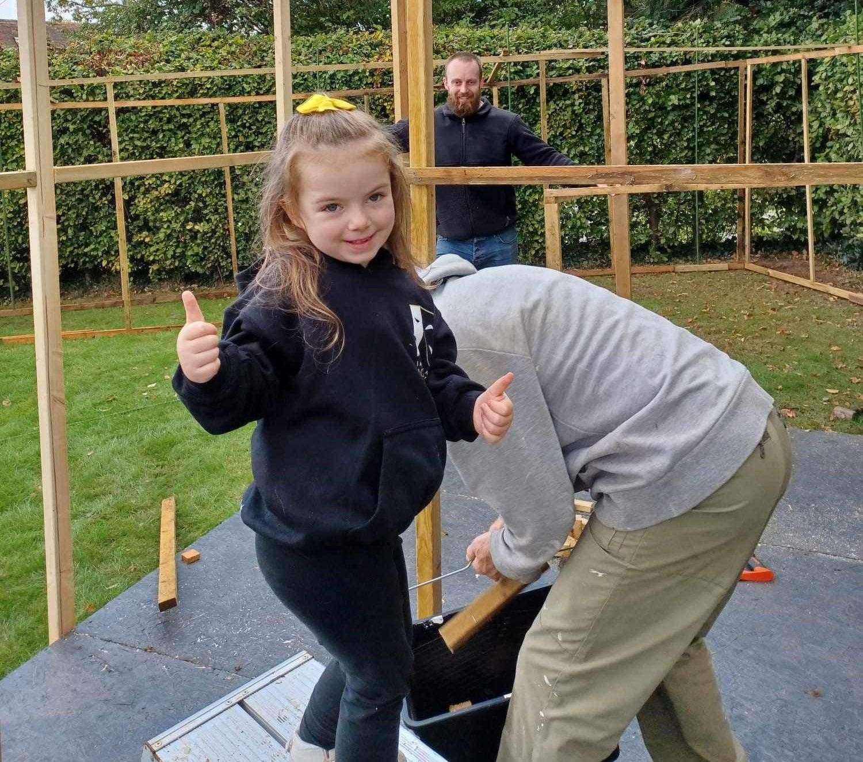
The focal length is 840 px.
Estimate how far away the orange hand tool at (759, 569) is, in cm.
305.7
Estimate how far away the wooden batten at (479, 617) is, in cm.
180.2
